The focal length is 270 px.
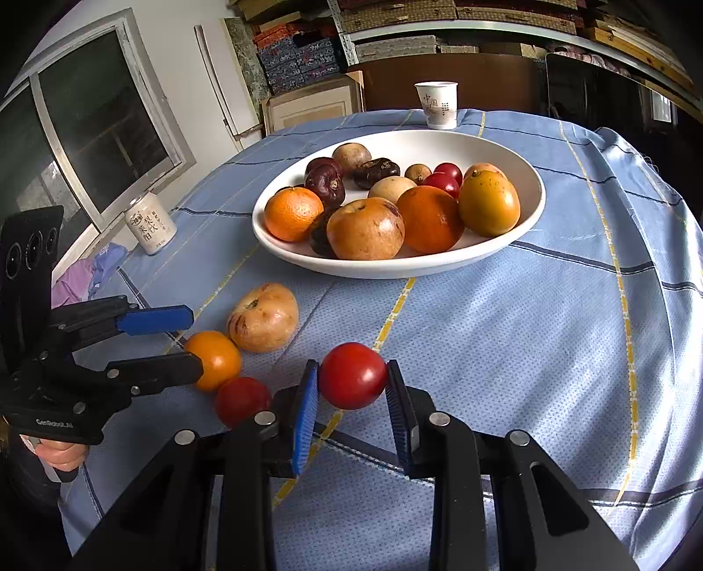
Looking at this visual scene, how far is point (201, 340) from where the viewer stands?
138mm

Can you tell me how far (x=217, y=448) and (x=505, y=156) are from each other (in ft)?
1.006

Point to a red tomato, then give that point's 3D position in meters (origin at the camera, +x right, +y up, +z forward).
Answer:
[242,401], at (-0.055, -0.050, 0.119)

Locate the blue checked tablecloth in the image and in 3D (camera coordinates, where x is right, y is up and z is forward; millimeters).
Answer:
(549,330), at (114, -18, 127)

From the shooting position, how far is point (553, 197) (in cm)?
20.1

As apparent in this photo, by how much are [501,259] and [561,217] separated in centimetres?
9.5

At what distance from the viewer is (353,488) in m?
0.103

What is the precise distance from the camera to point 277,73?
1.162 metres

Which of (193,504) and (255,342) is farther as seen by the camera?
(255,342)

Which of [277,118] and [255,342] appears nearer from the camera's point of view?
[255,342]

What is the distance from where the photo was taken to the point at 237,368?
5.64 inches

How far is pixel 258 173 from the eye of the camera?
1.355 feet

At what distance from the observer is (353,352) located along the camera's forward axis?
0.369 ft

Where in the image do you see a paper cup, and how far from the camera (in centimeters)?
[436, 106], 34.3 centimeters

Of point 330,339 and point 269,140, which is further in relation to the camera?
point 269,140

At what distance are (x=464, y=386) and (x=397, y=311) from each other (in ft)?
0.201

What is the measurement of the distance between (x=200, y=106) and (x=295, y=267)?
1.489 m

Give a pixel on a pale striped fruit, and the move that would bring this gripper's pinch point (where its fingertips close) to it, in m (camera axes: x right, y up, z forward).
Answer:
(262, 317), offset (-0.052, 0.026, 0.017)

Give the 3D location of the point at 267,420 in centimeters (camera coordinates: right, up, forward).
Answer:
(-2.7, -3.8, 7.7)

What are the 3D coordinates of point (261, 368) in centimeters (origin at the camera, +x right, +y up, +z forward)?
(-5.8, -4.3, 15.9)

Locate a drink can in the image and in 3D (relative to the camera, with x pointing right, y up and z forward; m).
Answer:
[150, 224], at (-0.296, 0.109, 0.303)

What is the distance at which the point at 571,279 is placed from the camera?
142mm

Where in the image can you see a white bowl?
(487, 247)
